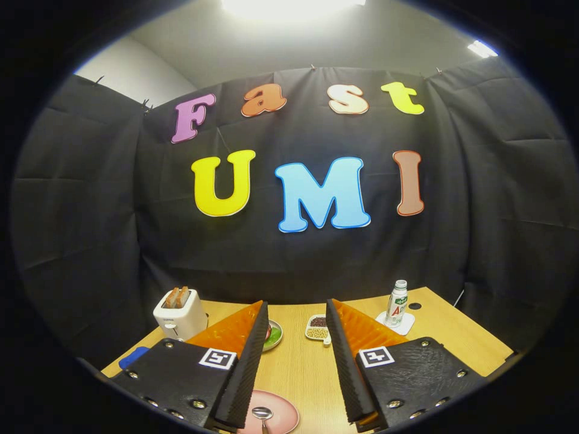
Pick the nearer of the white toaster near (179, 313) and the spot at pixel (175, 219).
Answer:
white toaster near (179, 313)
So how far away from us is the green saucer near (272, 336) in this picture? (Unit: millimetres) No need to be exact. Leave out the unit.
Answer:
490
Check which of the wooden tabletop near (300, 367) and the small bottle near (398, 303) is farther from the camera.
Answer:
small bottle
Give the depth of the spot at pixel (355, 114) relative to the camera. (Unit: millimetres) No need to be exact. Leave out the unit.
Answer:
727
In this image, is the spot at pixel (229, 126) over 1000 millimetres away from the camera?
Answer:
No
